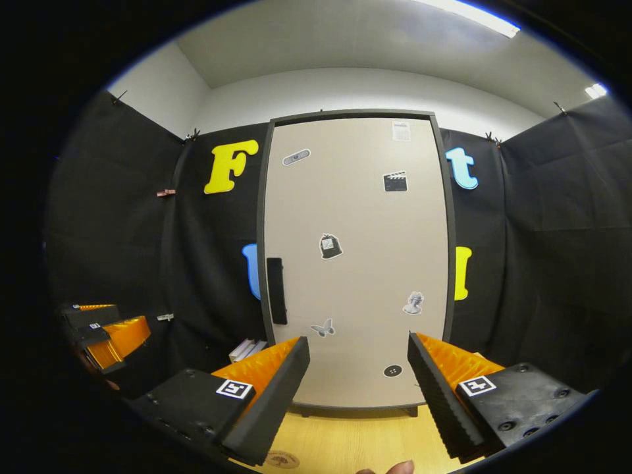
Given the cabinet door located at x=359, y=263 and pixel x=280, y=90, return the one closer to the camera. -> It looks like the cabinet door located at x=359, y=263 is nearer.
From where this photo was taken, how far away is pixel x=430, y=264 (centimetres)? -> 32.9 centimetres from the camera.
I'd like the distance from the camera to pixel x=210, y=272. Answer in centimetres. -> Close to 91.2 centimetres.
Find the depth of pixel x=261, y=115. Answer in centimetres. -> About 100.1 centimetres.
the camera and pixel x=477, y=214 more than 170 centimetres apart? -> no
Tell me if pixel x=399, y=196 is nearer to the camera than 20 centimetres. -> no
